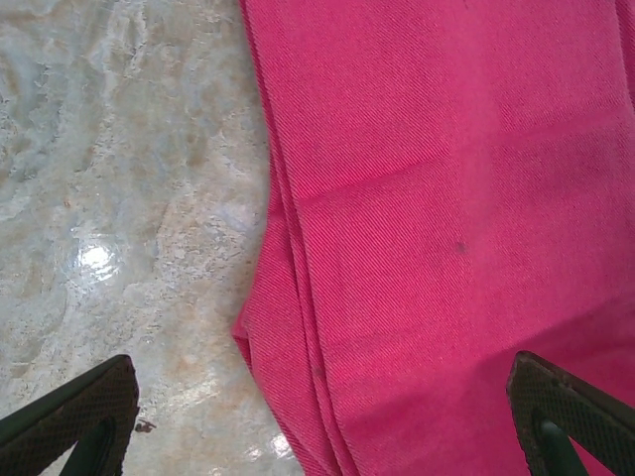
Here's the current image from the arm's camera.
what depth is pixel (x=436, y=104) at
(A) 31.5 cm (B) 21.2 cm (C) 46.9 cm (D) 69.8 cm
B
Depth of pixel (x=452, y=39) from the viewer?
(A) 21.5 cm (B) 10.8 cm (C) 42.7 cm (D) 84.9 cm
A
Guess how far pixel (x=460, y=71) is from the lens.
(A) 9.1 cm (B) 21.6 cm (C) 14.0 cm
B
